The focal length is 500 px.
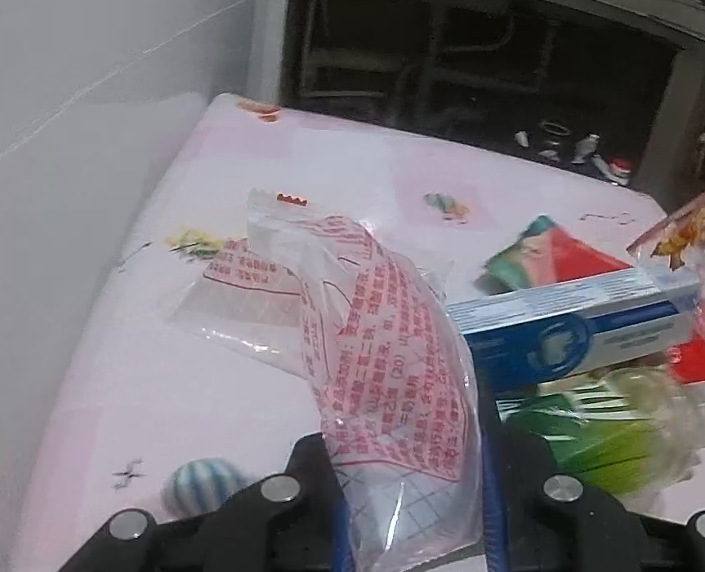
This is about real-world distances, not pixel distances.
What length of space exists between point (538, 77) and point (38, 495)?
1.562 m

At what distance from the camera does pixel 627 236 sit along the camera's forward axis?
1.534ft

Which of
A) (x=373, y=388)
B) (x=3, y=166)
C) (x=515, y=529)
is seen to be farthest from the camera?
(x=3, y=166)

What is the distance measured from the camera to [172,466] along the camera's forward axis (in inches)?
8.85

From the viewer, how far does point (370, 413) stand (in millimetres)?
94

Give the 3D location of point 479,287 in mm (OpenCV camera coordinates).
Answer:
(96, 1, 370)

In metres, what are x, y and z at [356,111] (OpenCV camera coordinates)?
(0.004, -0.575, 1.590)

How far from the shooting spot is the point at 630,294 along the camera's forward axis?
0.244 meters

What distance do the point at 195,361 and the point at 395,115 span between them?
4.662 feet

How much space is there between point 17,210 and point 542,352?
0.297m

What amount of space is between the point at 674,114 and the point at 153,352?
3.959 ft

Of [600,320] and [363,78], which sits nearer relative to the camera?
[600,320]

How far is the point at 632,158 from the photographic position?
46.50 inches

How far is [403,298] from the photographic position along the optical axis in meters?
0.106

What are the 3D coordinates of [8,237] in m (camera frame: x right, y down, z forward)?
(-0.189, -0.024, 0.225)

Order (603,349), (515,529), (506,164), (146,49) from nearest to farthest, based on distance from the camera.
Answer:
(515,529)
(603,349)
(146,49)
(506,164)

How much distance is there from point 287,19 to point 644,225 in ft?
3.230

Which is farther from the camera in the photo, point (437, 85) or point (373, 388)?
point (437, 85)

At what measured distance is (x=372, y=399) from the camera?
96 mm

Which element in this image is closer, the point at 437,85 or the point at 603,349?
the point at 603,349

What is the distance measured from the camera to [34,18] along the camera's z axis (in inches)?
7.96

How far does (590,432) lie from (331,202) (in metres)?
0.311

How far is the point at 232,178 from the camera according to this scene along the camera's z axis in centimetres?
46.0
